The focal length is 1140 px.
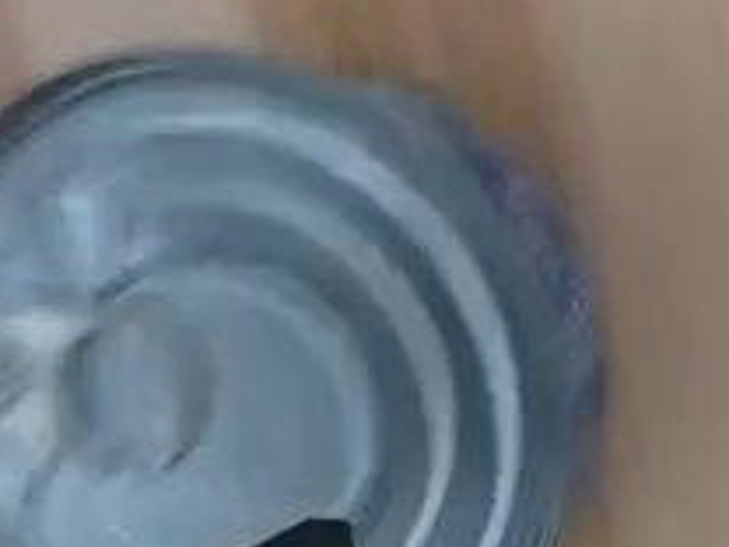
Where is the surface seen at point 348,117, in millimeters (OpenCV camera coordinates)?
(-1, -17, 134)

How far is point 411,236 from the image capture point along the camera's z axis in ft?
0.434

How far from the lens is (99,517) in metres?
0.152

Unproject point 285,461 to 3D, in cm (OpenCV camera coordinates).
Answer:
(-0.9, 2.3, 14.1)

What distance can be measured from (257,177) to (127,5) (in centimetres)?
5.1

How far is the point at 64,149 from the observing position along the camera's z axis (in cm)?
14.7

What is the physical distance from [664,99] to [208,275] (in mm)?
62

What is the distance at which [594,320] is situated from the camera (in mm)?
156

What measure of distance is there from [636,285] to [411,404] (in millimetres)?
39

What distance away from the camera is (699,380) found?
0.498 feet

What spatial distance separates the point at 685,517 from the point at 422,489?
44 mm

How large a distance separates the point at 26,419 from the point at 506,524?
0.063 meters

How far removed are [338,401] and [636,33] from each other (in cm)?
6.1

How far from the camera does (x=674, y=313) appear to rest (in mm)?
152

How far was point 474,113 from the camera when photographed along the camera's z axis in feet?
0.520

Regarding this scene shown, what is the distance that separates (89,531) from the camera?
153 millimetres

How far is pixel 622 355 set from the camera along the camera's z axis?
0.510 ft

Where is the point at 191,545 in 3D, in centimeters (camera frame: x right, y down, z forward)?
(-2.1, 3.4, 14.8)
